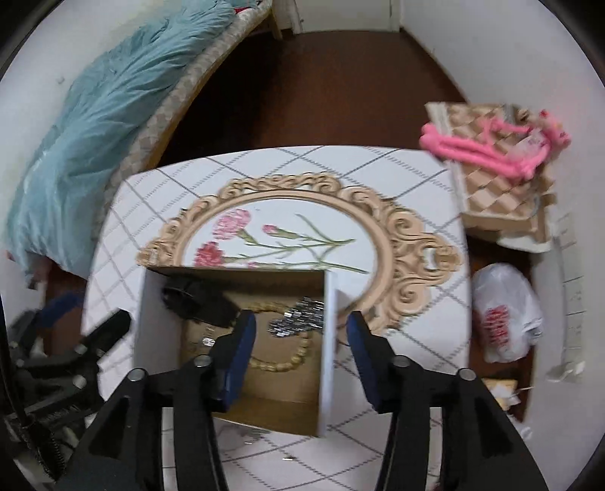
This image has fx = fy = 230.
### Pixel (x=280, y=275) or pixel (x=397, y=207): which one is nearer the camera? Answer in a sentence.
Of pixel (x=280, y=275) and pixel (x=397, y=207), the one in front from the camera's view is pixel (x=280, y=275).

### Please compute the straight-line distance between pixel (x=397, y=207) and pixel (x=280, y=275). Round it. Answer in a sentence.
Between pixel (x=397, y=207) and pixel (x=280, y=275), the distance is 6 inches.

### Depth to pixel (x=126, y=371), please. Round it. Answer in a sentence.
Relative to the camera, pixel (x=126, y=371) sits at a depth of 9 inches.

### distance from camera to pixel (x=465, y=312)? Round it. Answer in a sentence.
The distance from the camera to pixel (x=465, y=312) is 7 inches.

### pixel (x=475, y=308) or pixel (x=185, y=210) nearer to camera
Answer in a sentence.
Looking at pixel (x=475, y=308) and pixel (x=185, y=210), what sits nearer the lens is pixel (x=185, y=210).

### What is the depth value of pixel (x=367, y=62)? Round it. Answer in a sentence.
The distance between the camera and pixel (x=367, y=62) comes out to 41 inches.

